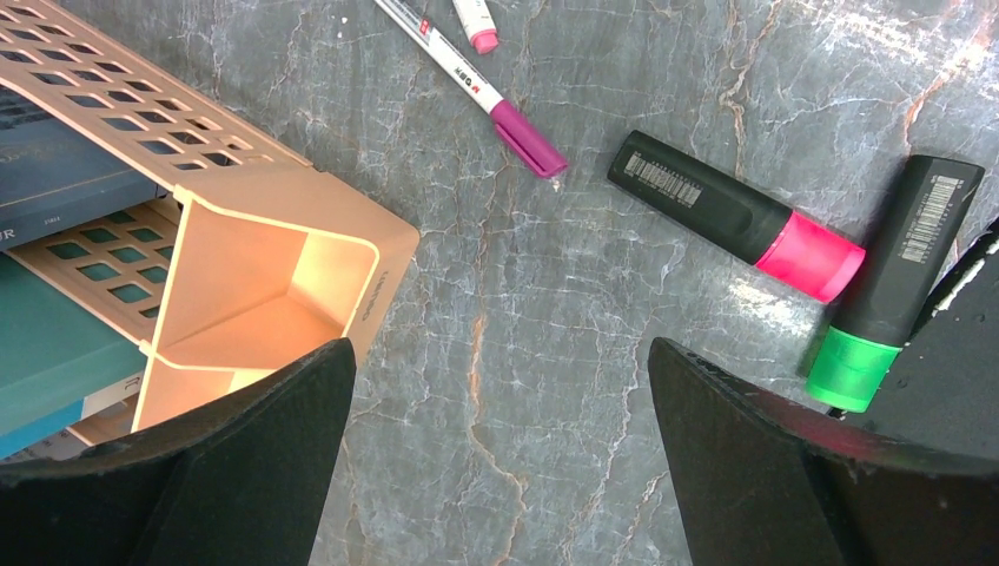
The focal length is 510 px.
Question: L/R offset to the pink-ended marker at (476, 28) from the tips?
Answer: 1.1 centimetres to the left

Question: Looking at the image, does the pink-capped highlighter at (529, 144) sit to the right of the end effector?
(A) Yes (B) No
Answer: A

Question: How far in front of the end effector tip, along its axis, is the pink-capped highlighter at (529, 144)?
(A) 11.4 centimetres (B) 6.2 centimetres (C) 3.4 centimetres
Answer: A

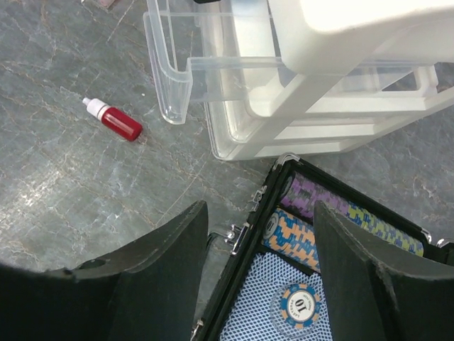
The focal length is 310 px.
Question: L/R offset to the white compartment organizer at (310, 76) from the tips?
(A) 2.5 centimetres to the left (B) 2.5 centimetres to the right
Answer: B

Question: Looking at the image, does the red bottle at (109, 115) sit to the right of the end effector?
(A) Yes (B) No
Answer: B

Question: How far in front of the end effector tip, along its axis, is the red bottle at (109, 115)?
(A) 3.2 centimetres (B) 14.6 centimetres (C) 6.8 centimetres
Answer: B

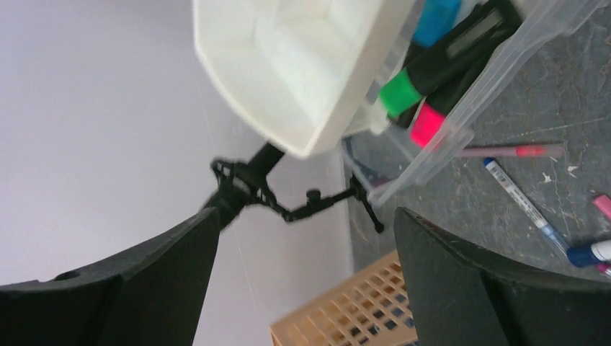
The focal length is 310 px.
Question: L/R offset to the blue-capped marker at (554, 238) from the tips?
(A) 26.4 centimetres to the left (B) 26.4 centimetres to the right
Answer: B

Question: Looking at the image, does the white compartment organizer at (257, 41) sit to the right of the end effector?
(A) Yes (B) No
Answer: B

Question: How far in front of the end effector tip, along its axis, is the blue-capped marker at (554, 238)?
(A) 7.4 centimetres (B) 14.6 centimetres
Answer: A

